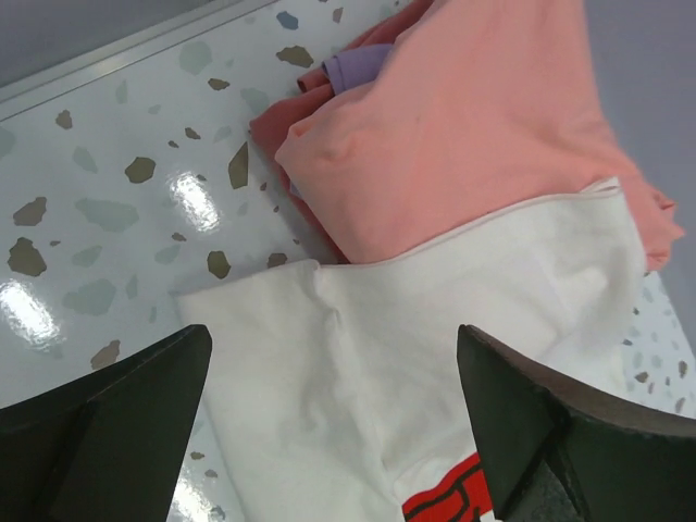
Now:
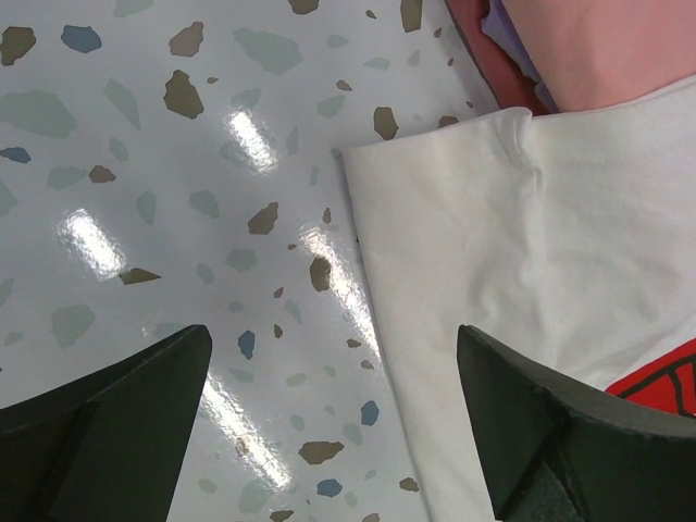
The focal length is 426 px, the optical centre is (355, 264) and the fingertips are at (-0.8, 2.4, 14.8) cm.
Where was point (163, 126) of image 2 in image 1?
[8, 284]
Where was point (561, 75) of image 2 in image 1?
[339, 237]
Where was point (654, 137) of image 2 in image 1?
[417, 283]
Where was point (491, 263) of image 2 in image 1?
[312, 381]
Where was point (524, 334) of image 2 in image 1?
[350, 440]
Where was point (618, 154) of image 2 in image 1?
[392, 297]
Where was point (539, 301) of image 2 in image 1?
[353, 413]
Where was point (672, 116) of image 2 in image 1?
[429, 267]
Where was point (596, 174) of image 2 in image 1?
[379, 311]
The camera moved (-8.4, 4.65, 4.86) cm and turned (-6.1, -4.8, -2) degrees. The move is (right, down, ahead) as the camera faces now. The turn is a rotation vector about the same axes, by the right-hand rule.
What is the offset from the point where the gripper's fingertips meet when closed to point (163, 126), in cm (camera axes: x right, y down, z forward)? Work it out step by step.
In image 1: (8, 284)
Lens distortion: small
Corrected for the turn = (8, 284) rotated by (6.1, 4.8, 2) degrees = (63, 228)
Shift in y = 228 - 126 = 102 px
Pixels from centre = 228 - 264 = -36 px
Depth = (focal length · move down - pixels from centre · move ahead) / shift = (426 · 4.65 - (-36) · 4.86) / 102 = (1980.9 - (-174.96)) / 102 = 2155.86 / 102 = 21.1 cm
Right of the camera = (x - centre x) · depth / focal length = (163 - 355) · 21.1 / 426 = -9.5 cm
Down from the camera = (y - centre y) · depth / focal length = (126 - 264) · 21.1 / 426 = -6.8 cm
From the fingertips = (right, down, depth) - fingertips = (-9.5, -6.8, 21.1) - (-0.8, 2.4, 14.8) = (-8.7, -9.2, 6.3) cm
Between the fingers? no
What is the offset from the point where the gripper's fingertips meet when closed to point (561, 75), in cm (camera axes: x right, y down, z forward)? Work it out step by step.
In image 1: (339, 237)
Lens distortion: small
Corrected for the turn = (339, 237) rotated by (6.1, 4.8, 2) degrees = (377, 191)
Shift in x = 377 - 561 = -184 px
Pixels from centre = 377 - 355 = 22 px
Depth = (focal length · move right - pixels from centre · move ahead) / shift = (426 · (-8.4) - 22 · 4.86) / (-184) = (-3578.4 - 106.92) / (-184) = -3685.32 / (-184) = 20.0 cm
Right of the camera ≈ 9.9 cm
Down from the camera ≈ -9.0 cm
From the fingertips = (right, down, depth) - fingertips = (9.9, -9.0, 20.0) - (-0.8, 2.4, 14.8) = (10.7, -11.4, 5.2) cm
Between the fingers? no
